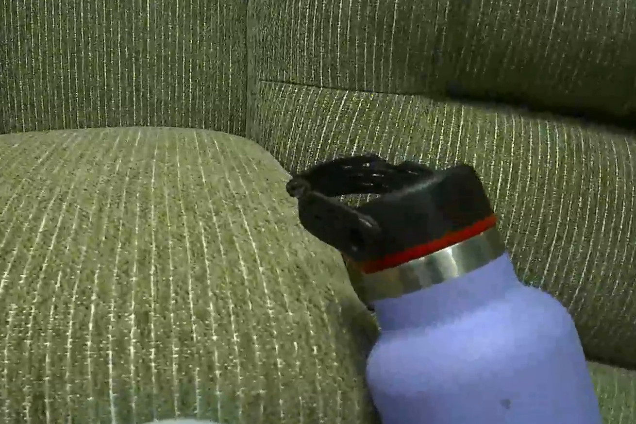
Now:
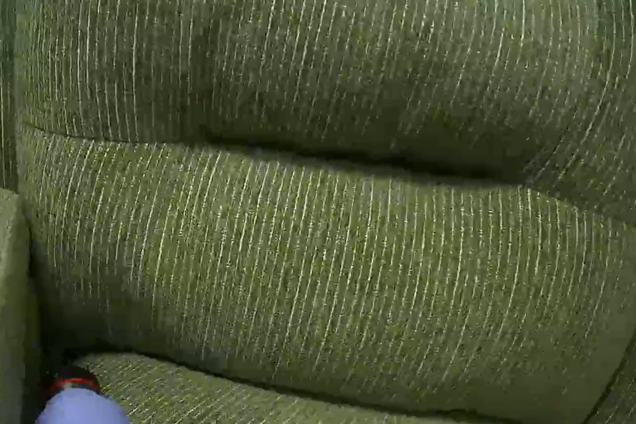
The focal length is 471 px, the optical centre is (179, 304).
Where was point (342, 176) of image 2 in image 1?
[582, 130]
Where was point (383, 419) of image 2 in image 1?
[623, 373]
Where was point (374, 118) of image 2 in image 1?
[615, 75]
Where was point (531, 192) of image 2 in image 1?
out of view
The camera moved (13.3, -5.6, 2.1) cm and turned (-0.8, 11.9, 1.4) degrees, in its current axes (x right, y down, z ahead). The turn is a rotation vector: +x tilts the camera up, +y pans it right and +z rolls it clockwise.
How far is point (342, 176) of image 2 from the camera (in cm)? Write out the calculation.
In image 1: (582, 130)
Lens distortion: too large to triangulate
Estimated depth ≈ 39.9 cm
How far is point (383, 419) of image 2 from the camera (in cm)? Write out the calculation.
In image 1: (623, 373)
Lens distortion: too large to triangulate
Estimated depth ≈ 41.3 cm
